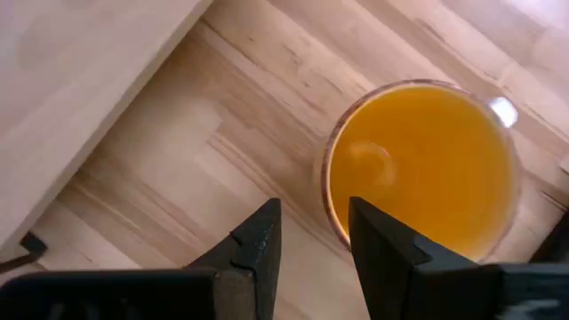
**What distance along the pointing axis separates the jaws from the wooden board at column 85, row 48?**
0.09 meters

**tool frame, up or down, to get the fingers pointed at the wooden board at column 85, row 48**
up

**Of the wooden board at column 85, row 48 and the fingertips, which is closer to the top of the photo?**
the wooden board at column 85, row 48

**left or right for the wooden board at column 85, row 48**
left

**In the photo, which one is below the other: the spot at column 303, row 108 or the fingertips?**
the fingertips

